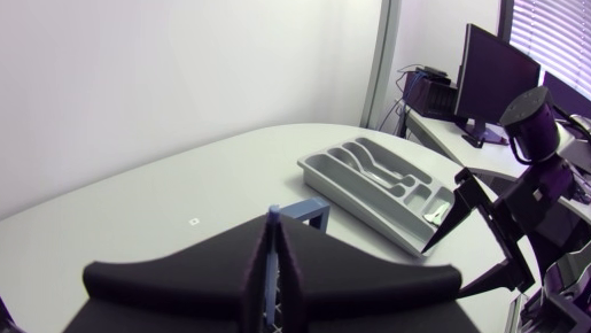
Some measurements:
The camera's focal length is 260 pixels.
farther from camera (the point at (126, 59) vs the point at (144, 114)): the point at (144, 114)
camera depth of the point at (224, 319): 3.8 centimetres
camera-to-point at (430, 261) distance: 44.6 centimetres
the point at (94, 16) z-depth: 35.1 centimetres
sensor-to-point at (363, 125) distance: 101.8 centimetres
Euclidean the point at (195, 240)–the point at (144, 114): 35.3 centimetres
